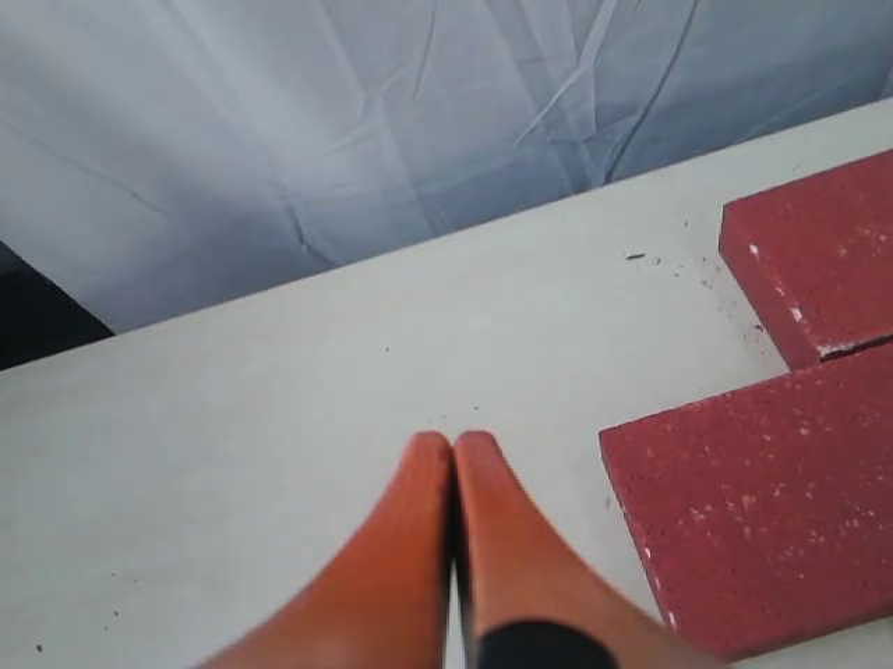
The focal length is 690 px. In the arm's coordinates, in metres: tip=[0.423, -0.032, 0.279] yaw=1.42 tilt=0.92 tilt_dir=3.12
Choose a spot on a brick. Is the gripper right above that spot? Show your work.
Brick: pixel (755, 488)
Going straight down, the gripper lands at: (541, 653)
Error right in the image ≈ 0.114 m
Error up in the image ≈ 0.069 m
Image right, in the arm's axes = (cos(yaw), sin(yaw)) = (cos(1.42), sin(1.42)) = (0.150, 0.989)
Image up, in the arm's axes = (-sin(yaw), cos(yaw)) = (-0.989, 0.150)
Move = error right × image right + error up × image up = 0.114 × (0.150, 0.989) + 0.069 × (-0.989, 0.150) = (-0.051, 0.123) m
Goal = tip + move = (0.423, -0.032) + (-0.051, 0.123) = (0.372, 0.091) m
Length of the move = √((-0.051)² + 0.123²) = 0.133 m
Lined up (within 0.02 m)? 0.133 ≥ 0.02, so no
